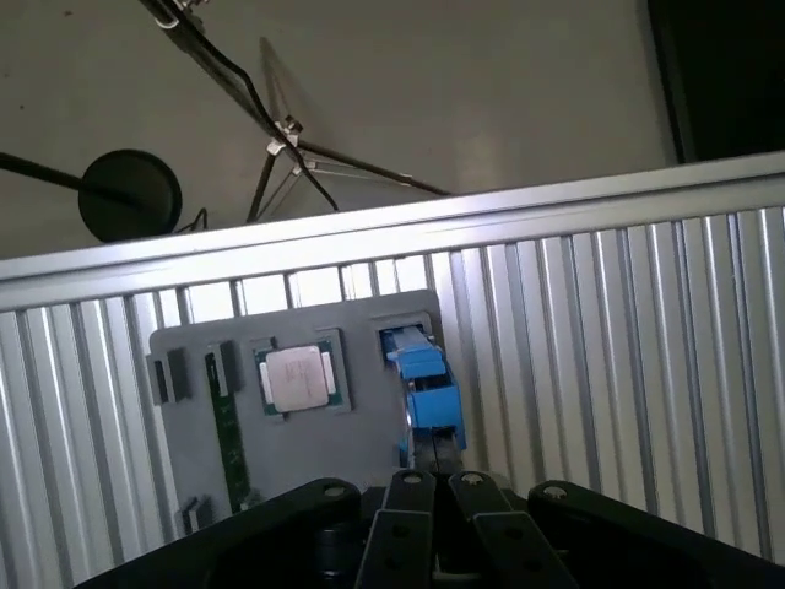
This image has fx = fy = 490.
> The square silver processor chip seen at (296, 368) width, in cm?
I'd estimate 3.9 cm.
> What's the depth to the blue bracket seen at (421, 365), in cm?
Approximately 19.9 cm.
